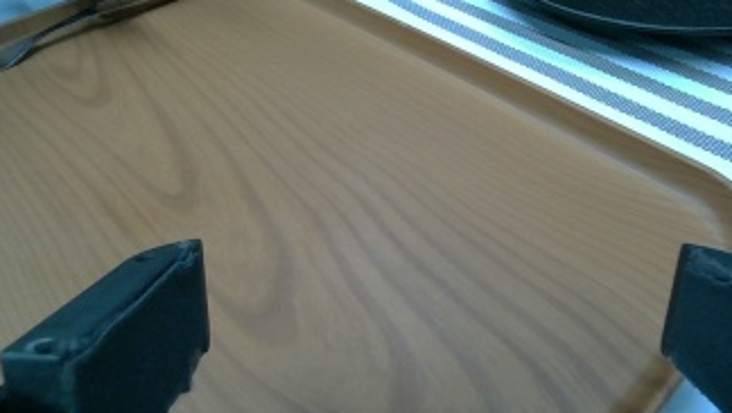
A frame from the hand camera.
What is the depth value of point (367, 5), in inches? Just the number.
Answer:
11.2
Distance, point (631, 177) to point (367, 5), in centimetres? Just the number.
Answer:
17.5
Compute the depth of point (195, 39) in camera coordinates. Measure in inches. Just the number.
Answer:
11.6
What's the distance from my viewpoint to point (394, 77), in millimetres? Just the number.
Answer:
247
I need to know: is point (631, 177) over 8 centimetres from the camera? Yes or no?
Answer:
Yes.
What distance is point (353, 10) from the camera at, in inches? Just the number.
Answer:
11.3
